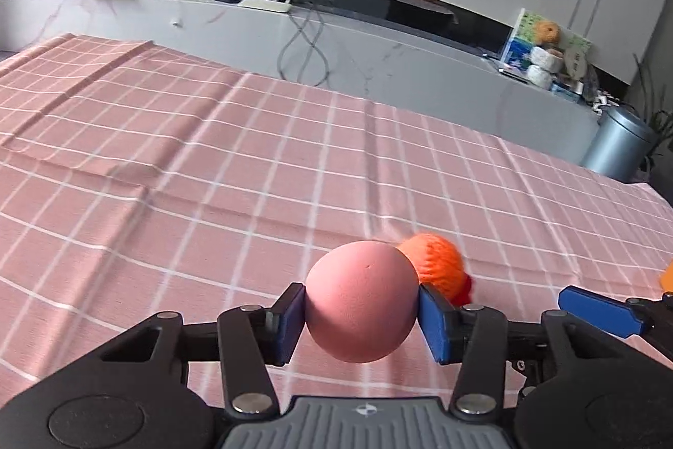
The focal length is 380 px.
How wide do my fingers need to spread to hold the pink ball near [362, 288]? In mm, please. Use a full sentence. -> For the pink ball near [362, 288], the width is 39 mm.
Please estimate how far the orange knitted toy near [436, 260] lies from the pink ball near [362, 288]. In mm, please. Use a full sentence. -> The orange knitted toy near [436, 260] and the pink ball near [362, 288] are 85 mm apart.
